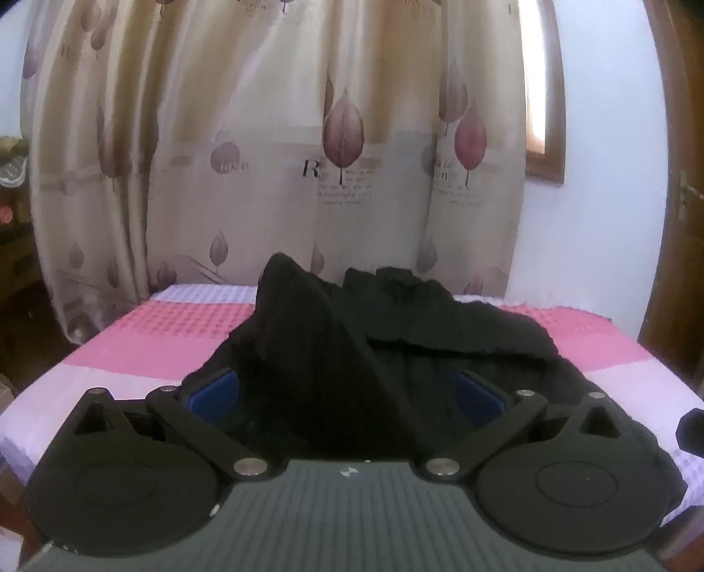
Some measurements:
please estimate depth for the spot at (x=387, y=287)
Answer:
67.6 centimeters
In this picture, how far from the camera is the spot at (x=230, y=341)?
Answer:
45.5 centimeters
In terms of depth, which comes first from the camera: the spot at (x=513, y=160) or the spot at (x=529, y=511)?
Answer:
The spot at (x=529, y=511)
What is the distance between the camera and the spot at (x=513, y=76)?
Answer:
55.4 centimeters
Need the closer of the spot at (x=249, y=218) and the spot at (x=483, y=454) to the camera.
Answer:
The spot at (x=483, y=454)
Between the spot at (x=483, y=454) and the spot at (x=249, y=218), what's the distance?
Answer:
75.9 centimeters
